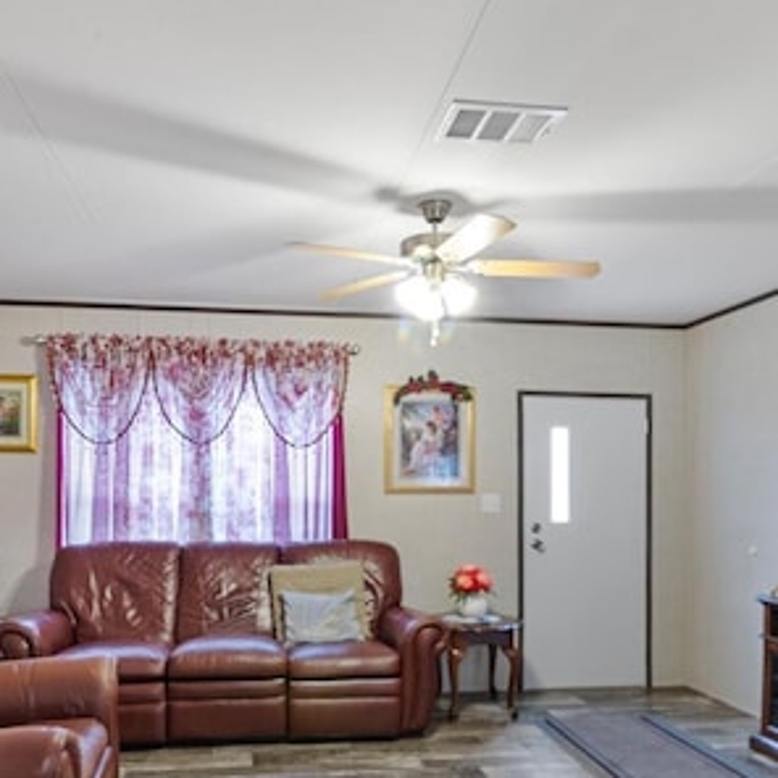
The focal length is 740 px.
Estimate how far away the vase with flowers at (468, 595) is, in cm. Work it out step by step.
Opposite edges: (471, 564), (471, 619)
Actual size ≈ 33.8 cm
Size in the image = 619 − 564 = 55 px
Distance = focal length × actual size / size in the image = 740 × 33.8 / 55 = 454.8 cm
